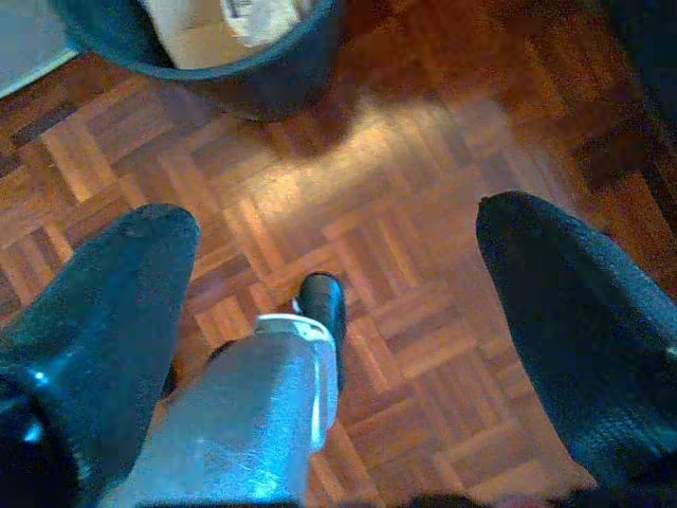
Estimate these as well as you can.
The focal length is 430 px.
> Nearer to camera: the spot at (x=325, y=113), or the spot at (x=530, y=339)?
spot at (x=530, y=339)
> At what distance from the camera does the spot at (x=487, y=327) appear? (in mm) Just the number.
602
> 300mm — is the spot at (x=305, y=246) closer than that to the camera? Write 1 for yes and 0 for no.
0
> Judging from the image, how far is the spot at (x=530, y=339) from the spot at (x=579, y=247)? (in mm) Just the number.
21
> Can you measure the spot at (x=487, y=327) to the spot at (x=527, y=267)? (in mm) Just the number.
560
